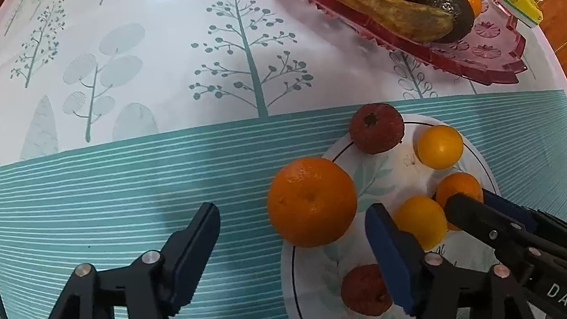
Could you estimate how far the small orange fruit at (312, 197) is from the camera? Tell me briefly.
The small orange fruit at (312, 197) has a depth from the camera of 11.3 cm.
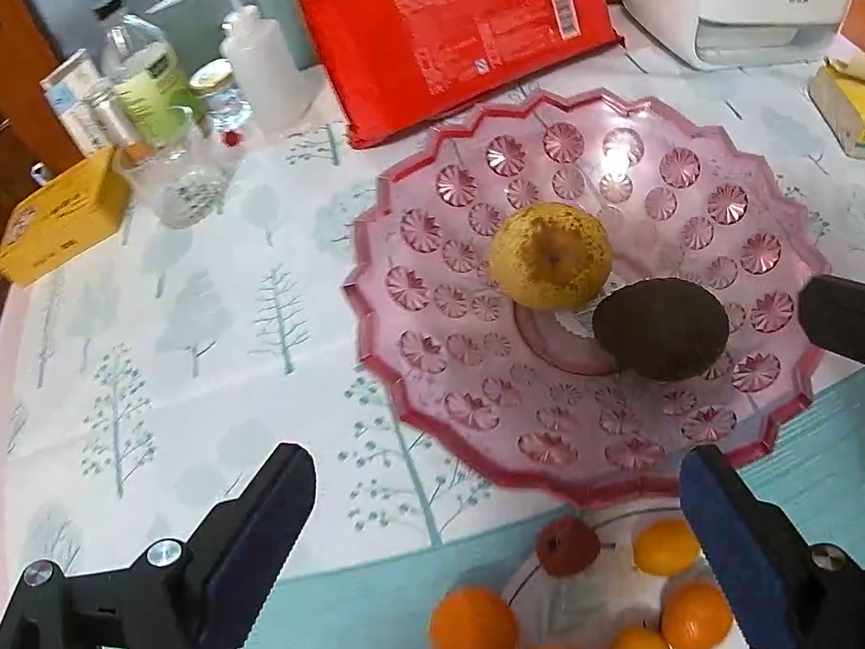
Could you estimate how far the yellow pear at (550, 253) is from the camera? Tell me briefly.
The yellow pear at (550, 253) has a depth from the camera of 27.8 cm.
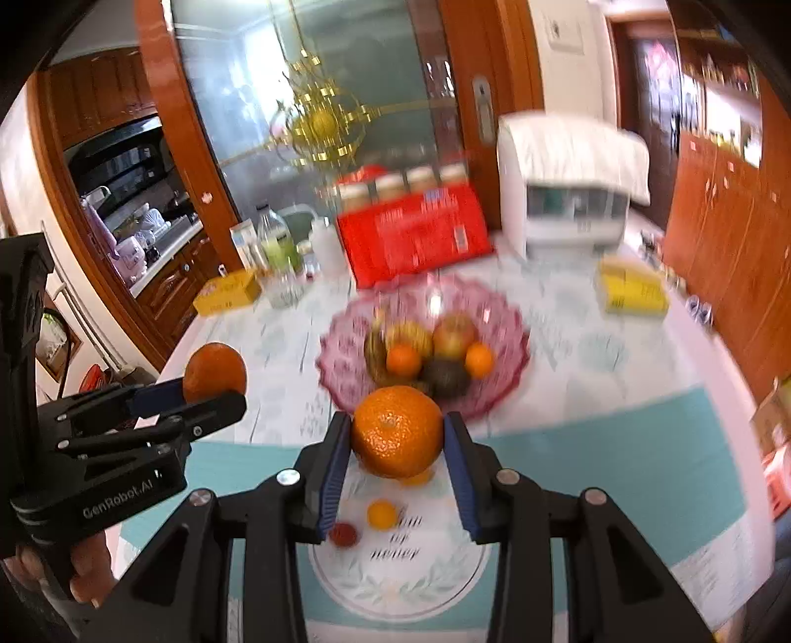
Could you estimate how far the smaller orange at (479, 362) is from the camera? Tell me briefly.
The smaller orange at (479, 362) has a depth from the camera of 35.4 cm.
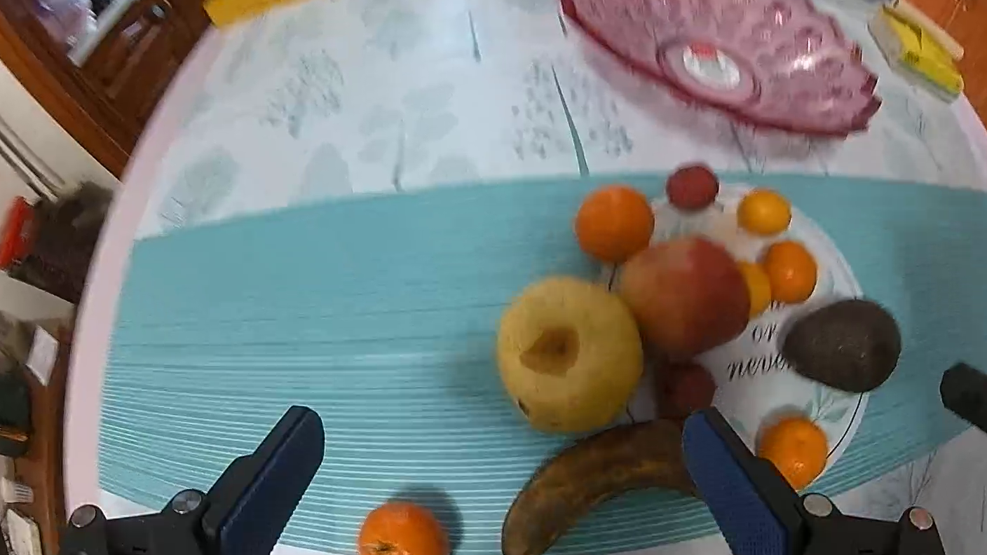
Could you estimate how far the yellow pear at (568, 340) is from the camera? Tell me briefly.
The yellow pear at (568, 340) has a depth from the camera of 17.8 cm.
